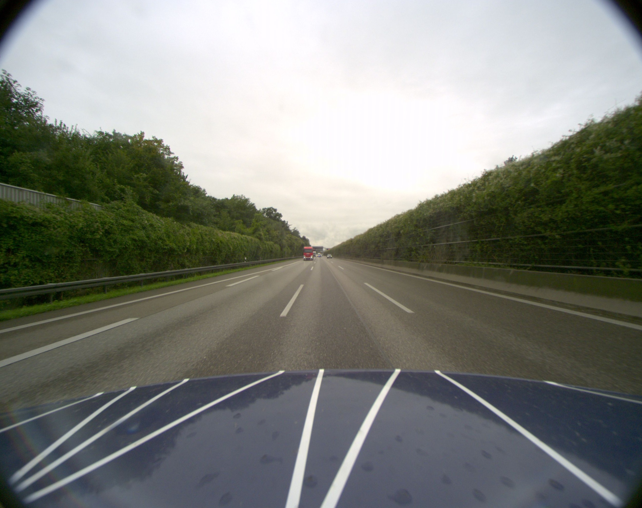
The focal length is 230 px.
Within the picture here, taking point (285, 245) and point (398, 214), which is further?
point (285, 245)

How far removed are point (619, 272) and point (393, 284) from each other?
292 inches

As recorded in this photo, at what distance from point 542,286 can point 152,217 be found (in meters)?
19.7

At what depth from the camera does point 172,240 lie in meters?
15.6

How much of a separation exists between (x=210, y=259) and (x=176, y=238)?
7363mm

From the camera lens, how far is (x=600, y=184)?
583 centimetres

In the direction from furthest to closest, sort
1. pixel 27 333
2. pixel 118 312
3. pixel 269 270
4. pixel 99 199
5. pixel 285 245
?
1. pixel 285 245
2. pixel 269 270
3. pixel 99 199
4. pixel 118 312
5. pixel 27 333

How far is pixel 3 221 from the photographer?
7.50 metres

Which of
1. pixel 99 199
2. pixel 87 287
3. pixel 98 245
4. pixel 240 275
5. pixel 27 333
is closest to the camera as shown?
pixel 27 333

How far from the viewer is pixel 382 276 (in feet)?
52.1

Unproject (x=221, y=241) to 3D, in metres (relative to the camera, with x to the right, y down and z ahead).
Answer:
(-10.47, -1.53, 23.46)

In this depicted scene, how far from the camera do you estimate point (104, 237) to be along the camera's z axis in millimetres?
11286

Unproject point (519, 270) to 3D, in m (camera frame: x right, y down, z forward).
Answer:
(7.11, 0.50, 8.12)

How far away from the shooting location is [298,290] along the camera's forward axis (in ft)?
34.4

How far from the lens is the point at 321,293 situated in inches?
386

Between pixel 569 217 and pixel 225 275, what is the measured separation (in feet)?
66.9

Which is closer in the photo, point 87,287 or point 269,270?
point 87,287

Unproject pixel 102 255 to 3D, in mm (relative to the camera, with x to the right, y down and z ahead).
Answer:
(-10862, -36, 11140)

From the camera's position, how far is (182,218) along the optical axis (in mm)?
17951

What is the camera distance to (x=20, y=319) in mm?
6514

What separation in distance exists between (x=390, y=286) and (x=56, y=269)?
14351mm

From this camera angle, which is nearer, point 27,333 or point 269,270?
point 27,333

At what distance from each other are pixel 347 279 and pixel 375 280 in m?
1.71
